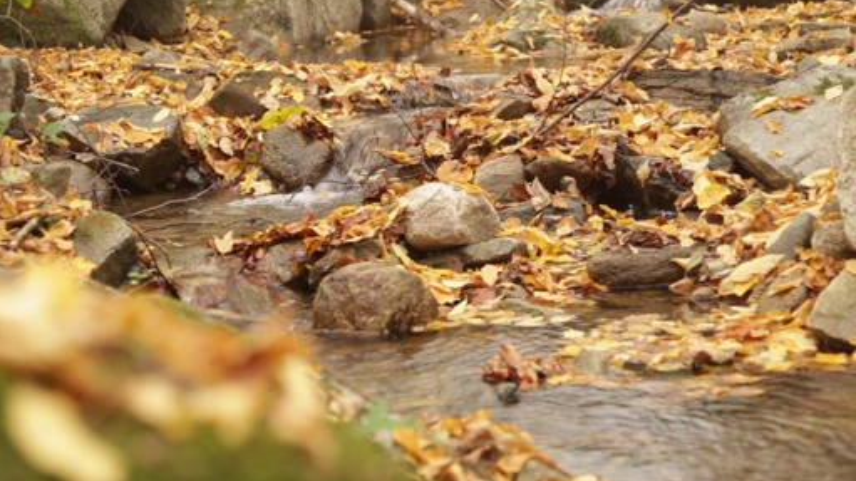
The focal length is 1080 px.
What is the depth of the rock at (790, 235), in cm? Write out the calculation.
Edge pixels: (767, 252), (815, 216)
Actual size ≈ 29.1 cm
Apparent size = √((815 − 767)² + (252 − 216)²) = 60 px
Distance = focal length × actual size ÷ apparent size = 1080 × 29.1 ÷ 60 = 523.8 cm
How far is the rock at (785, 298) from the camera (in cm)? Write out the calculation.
Edge pixels: (758, 299), (808, 297)
Actual size ≈ 22.7 cm
Apparent size = √((808 − 758)² + (299 − 297)²) = 50 px
Distance = focal length × actual size ÷ apparent size = 1080 × 22.7 ÷ 50 = 490.3 cm
